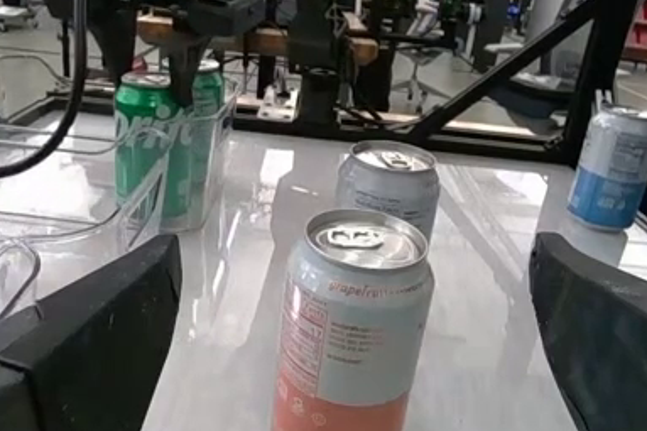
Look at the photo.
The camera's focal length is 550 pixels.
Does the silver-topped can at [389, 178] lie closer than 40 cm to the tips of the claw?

yes

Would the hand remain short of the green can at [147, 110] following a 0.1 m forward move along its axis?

yes

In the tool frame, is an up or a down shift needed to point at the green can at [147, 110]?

down

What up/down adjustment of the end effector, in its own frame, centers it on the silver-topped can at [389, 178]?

down: 5.9 cm

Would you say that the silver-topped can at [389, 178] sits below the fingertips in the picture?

no

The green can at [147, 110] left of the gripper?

yes

